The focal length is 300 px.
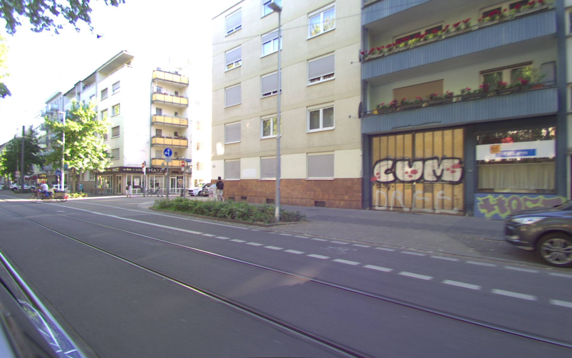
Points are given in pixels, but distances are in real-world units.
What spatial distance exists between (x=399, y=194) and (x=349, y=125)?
4434 millimetres

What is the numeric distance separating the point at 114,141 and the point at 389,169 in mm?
35782

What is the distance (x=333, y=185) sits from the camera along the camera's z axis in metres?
16.6

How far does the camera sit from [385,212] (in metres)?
14.5

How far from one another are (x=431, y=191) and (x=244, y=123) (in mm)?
13370

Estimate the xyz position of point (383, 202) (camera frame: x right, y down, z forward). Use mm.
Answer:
(5102, 1165, 14841)

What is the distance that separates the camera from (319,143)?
1727cm

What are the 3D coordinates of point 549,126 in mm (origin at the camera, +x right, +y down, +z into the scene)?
(9720, -1836, 10791)

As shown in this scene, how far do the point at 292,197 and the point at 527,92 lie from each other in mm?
12030

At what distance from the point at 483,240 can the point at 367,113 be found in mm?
8733

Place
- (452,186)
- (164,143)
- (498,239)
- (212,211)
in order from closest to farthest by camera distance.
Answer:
(498,239)
(452,186)
(212,211)
(164,143)

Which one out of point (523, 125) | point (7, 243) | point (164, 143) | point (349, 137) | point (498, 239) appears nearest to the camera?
point (7, 243)

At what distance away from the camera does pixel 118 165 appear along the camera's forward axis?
37.0 meters

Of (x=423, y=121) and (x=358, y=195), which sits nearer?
(x=423, y=121)

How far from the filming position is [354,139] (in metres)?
15.8

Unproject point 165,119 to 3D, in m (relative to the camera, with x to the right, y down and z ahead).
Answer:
(-15.11, -7.39, 38.83)

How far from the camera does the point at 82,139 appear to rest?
31727 millimetres

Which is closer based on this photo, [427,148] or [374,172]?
[427,148]

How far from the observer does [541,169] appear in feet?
36.8

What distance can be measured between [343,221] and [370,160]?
4671mm

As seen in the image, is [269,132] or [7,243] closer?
[7,243]

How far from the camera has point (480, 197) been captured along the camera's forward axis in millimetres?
12096

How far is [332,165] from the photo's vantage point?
16.8 m
